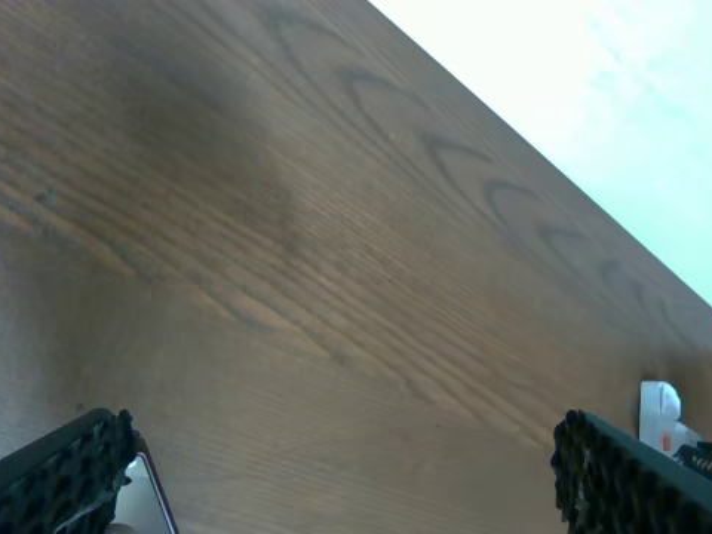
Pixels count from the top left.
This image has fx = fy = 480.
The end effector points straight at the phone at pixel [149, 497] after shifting five inches to the left and seven inches down.
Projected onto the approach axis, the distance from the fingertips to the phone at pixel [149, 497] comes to five inches.
